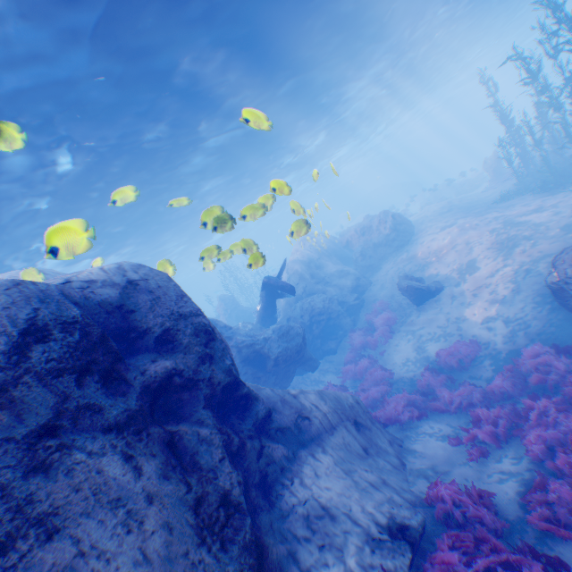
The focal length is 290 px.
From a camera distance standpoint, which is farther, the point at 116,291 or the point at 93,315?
the point at 116,291

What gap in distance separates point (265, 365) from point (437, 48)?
29864 mm

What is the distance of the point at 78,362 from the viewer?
376 centimetres

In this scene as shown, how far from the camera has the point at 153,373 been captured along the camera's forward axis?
468 centimetres

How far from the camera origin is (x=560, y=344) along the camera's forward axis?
832 centimetres

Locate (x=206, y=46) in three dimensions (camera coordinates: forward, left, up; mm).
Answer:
(10578, 2959, 8843)

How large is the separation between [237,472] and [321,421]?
2.95 metres

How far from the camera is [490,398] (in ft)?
28.5

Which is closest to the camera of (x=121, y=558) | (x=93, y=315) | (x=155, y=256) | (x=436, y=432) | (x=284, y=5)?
(x=121, y=558)

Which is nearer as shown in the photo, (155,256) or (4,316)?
(4,316)

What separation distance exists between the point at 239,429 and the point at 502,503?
5117 mm

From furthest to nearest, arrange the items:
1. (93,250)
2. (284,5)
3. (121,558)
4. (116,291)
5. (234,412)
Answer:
(93,250) → (284,5) → (234,412) → (116,291) → (121,558)

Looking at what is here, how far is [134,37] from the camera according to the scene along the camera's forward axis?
8.73 m

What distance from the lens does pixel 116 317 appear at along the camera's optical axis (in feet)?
16.2

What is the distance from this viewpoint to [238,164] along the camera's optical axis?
74.4ft

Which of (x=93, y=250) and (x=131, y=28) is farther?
(x=93, y=250)

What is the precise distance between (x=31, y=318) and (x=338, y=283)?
1758 cm

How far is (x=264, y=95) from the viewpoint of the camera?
15797 mm

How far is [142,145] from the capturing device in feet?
45.0

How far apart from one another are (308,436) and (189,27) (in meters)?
13.0

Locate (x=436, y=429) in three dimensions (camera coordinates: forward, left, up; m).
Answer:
(8.44, -4.44, -4.23)

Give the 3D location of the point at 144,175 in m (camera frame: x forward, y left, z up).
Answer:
(16.31, 8.08, 6.30)

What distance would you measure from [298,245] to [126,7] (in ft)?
64.7
